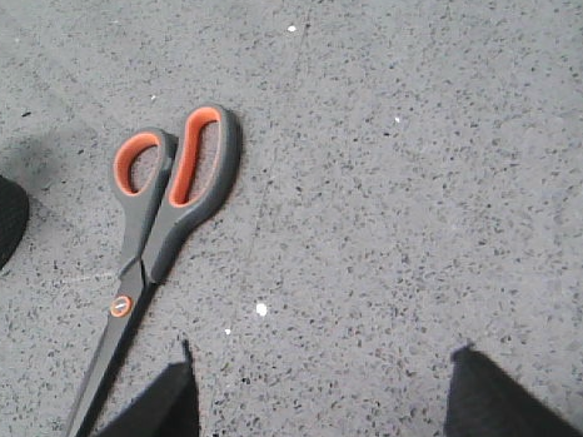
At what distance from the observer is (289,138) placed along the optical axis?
1.051 ft

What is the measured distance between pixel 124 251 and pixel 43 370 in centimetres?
7.0

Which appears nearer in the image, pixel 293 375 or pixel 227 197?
pixel 293 375

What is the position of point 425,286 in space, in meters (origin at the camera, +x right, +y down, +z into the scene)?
(0.055, 0.027, 0.246)

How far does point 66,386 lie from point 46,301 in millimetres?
55

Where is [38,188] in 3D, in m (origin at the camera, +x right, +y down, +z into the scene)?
(-0.154, -0.018, 0.385)

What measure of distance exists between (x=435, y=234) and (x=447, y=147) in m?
0.045

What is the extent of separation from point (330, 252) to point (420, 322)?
0.055 meters

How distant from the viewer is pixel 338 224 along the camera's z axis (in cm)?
28.0

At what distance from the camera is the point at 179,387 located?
0.100m

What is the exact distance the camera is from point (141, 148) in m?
0.356

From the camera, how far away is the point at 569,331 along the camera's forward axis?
0.701 feet

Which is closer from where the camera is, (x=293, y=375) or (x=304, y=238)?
(x=293, y=375)

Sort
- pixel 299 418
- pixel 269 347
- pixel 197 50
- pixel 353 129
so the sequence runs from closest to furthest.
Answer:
pixel 299 418
pixel 269 347
pixel 353 129
pixel 197 50

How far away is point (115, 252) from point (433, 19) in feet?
0.679

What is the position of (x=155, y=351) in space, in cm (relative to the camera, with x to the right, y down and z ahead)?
(-6.2, 6.1, 28.6)

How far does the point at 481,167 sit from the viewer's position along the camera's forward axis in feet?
0.865

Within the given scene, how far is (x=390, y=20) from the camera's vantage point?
0.335 meters

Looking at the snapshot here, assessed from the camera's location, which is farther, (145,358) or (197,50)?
(197,50)

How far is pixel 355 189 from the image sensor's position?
286 millimetres

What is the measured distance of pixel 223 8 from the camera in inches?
15.96

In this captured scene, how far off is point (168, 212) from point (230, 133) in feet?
0.177

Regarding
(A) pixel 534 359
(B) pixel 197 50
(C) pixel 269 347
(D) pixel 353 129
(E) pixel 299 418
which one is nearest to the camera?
(A) pixel 534 359
